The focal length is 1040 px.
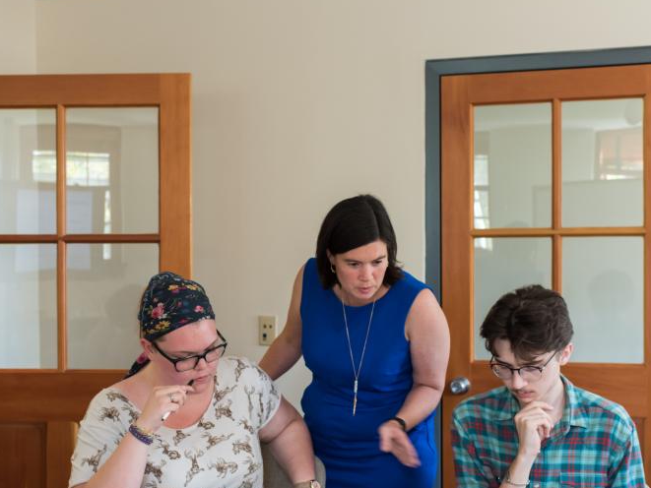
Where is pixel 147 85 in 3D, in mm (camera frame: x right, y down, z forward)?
(-623, -555, 3656)

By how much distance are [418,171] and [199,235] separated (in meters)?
0.87

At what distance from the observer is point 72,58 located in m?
4.12

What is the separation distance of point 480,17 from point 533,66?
0.25 m

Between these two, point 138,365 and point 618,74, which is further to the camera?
point 618,74

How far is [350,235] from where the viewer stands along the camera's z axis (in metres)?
2.59

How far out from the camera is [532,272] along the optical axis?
3623mm

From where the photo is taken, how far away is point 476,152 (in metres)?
3.70

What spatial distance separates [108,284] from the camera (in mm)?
3713

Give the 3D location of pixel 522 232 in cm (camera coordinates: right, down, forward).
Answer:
(68, -4, 361)

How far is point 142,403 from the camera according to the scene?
2.22 meters

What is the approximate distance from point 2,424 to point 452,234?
5.62 feet

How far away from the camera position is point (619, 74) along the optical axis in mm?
3518

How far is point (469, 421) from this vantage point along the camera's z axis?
7.71 ft

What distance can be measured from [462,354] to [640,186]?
2.71 feet

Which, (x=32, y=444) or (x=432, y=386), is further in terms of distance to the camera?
(x=32, y=444)

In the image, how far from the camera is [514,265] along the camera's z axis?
3640 millimetres

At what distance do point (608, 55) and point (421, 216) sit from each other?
2.70 ft

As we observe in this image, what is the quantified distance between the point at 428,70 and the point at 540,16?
16.4 inches

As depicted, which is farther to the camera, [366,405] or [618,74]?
[618,74]

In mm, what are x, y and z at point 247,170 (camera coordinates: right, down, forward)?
(-290, -273, 3899)
